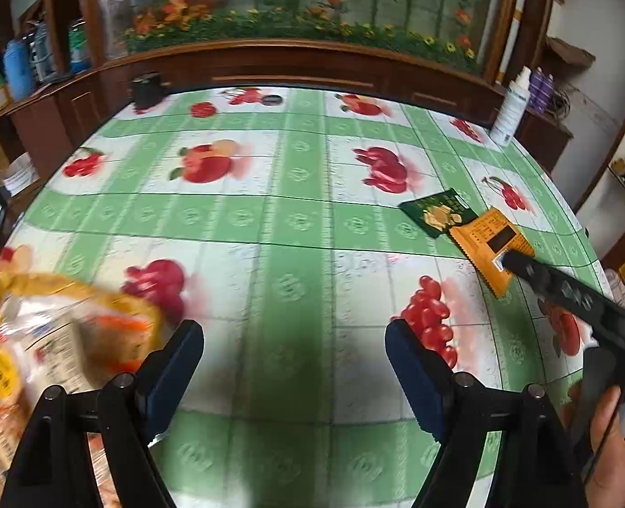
The z-distance from the camera to the yellow basket @ [59, 284] is 0.137 m.
From point [310, 386] to the yellow basket @ [59, 284] it is 0.190 m.
Seen from the camera, point [61, 320] lies at a depth of 0.093 m.
Between point [61, 320] and point [203, 246], the distance is 0.131 m.
Checking point [203, 246] against point [310, 381], the one with less depth is point [310, 381].
The direct distance between point [271, 240] and point [310, 381] works out to 0.115 m.
